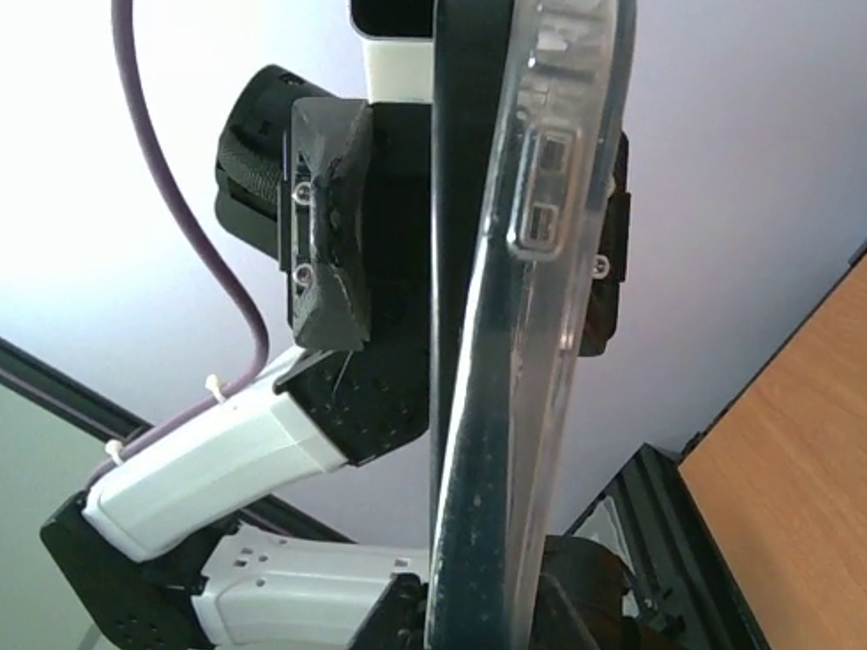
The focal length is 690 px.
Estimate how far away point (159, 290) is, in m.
0.682
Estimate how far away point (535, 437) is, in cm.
7.1
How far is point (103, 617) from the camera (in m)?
0.423
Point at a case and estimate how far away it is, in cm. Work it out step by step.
Location: (546, 299)
Edges: (457, 366), (570, 385)
Size in pixels = √((570 - 457)² + (385 - 366)²) = 115 px
Real size ≈ 1.2 cm
Depth = focal length × real size / size in pixels = 690 × 1.2 / 115 = 7.2 cm
